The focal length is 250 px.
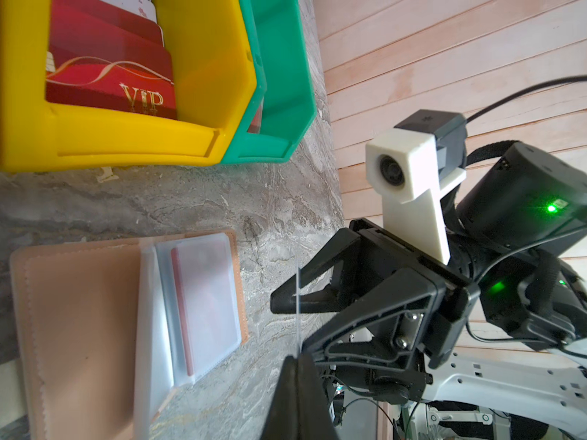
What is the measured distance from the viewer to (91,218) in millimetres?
147

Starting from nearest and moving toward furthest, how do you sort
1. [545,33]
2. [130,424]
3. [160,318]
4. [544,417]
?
[130,424] < [160,318] < [544,417] < [545,33]

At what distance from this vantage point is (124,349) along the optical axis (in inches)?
5.27

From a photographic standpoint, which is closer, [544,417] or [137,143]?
[137,143]

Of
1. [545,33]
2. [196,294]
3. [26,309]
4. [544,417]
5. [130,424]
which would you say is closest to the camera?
[26,309]

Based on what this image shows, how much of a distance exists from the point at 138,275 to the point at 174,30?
16.1 centimetres

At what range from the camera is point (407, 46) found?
1.838ft

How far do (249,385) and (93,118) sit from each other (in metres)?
0.244

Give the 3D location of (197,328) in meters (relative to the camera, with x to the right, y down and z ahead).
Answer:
(-0.072, 0.076, 0.185)

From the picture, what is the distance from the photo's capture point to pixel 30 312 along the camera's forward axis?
10.3cm

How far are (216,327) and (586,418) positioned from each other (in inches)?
17.89

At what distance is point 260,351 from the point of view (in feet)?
0.878

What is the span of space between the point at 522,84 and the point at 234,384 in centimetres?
69.4

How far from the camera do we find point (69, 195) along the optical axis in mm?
139

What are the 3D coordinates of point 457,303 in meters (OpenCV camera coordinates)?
(0.096, 0.046, 0.142)

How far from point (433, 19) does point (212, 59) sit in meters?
0.582

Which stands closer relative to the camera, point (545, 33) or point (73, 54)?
point (73, 54)

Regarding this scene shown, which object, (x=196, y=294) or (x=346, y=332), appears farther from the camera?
(x=196, y=294)

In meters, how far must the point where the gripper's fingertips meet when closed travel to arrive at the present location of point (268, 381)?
0.217

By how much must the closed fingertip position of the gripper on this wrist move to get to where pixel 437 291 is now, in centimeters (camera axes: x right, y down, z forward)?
(8.0, -1.4, 4.4)

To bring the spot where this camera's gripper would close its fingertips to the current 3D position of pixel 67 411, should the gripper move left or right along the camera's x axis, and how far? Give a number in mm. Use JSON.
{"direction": "left", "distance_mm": 102}

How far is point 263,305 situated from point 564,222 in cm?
25.8

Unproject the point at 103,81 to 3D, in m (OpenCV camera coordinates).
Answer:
(-0.111, -0.076, 0.148)

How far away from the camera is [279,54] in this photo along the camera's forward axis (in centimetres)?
27.0

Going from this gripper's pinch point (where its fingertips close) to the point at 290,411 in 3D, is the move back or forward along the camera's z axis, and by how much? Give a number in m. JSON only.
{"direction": "back", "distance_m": 0.028}

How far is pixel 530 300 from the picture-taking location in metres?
0.190

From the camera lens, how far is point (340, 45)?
0.620m
